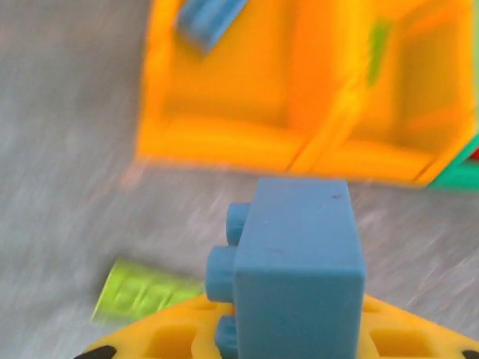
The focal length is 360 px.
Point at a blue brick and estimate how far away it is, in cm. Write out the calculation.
Pixel: (298, 261)
Endpoints: (233, 287), (364, 287)
Span in pixels = 364 − 233 = 131 px
True span ≈ 1.8 cm
Depth = focal length × true span / span in pixels = 360 × 1.8 / 131 = 4.9 cm
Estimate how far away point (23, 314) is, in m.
0.217
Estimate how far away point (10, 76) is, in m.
0.220
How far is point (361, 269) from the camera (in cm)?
5.0
